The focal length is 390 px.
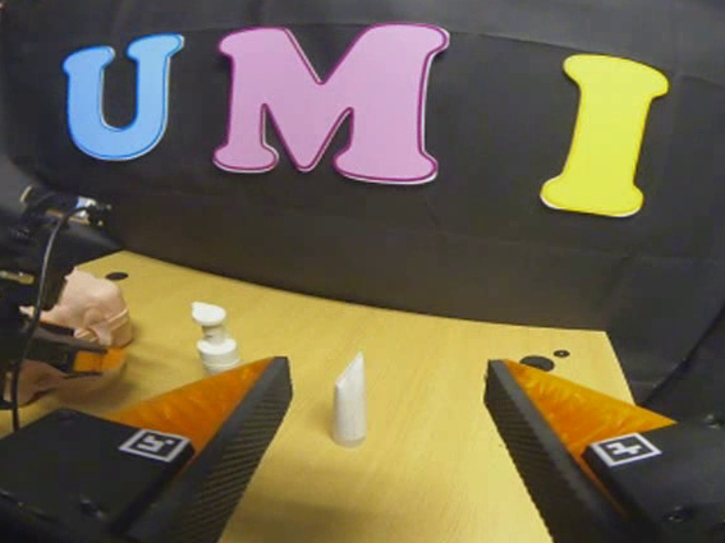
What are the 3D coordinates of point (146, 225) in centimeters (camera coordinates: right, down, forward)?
(-48.9, -10.4, 76.3)

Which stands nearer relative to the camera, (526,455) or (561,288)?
(526,455)

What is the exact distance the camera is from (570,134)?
465mm

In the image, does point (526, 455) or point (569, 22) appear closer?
point (526, 455)

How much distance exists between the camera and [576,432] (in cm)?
8.8

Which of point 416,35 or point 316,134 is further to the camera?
point 316,134

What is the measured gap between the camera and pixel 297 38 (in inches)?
19.05

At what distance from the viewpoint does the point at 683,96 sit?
1.203 feet

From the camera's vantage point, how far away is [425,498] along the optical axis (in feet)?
1.06

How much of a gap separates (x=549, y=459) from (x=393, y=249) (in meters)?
0.57

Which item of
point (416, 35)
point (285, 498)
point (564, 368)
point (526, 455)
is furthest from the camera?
point (564, 368)

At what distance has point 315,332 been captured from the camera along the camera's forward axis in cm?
64.8

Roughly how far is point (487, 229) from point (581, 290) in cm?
21.6

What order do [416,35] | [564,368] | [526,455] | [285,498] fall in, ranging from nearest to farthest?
[526,455] → [285,498] → [416,35] → [564,368]

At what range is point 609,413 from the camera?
9.3cm

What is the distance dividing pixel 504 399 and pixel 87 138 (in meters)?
0.92

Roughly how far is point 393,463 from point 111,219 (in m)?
0.85

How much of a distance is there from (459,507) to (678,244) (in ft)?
1.90

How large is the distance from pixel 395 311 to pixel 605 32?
2.163 feet

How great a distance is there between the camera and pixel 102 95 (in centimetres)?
58.1

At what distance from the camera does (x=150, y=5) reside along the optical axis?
0.49 meters

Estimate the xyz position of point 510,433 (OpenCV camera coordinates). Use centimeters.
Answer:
(4.9, 6.5, 11.4)

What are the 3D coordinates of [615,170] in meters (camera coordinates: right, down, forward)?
(0.381, -0.165, 0.471)
